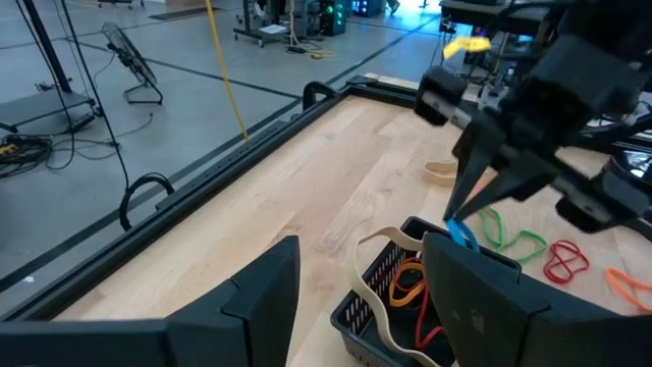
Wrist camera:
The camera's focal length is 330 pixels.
depth to the point at x=360, y=113 (m): 0.66
the point at x=451, y=338 or the point at x=399, y=188 nearer camera: point at x=451, y=338
the point at x=12, y=164 observed depth (m): 1.88
the point at x=580, y=277 camera distance (m): 0.35
